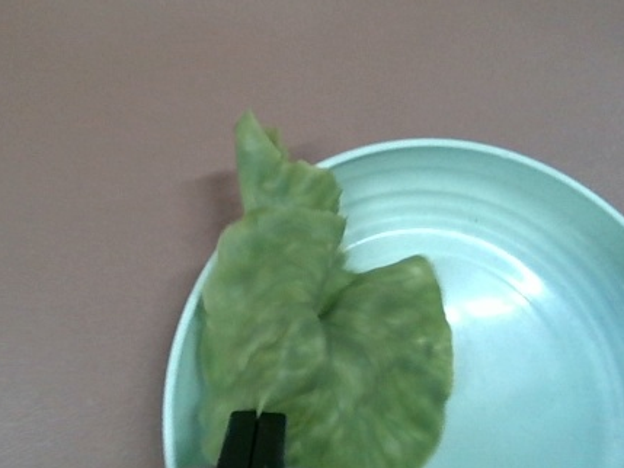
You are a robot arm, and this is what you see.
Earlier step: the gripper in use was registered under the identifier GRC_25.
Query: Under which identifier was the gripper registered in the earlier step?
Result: GRC_25
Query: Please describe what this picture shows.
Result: A leafy green item resembling lettuce lies partly over the rim of a pale mint-green dish on a brown surface, with dark gripper tips visible at the bottom edge.
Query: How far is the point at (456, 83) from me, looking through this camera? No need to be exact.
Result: Roughly 257 mm.
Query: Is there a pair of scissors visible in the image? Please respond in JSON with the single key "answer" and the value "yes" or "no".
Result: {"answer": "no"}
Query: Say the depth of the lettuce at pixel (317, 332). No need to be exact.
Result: It's 170 mm away.
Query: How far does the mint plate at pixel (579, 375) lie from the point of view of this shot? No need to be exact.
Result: 217 mm from the camera.
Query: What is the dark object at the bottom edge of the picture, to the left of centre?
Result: The tips of a gripper
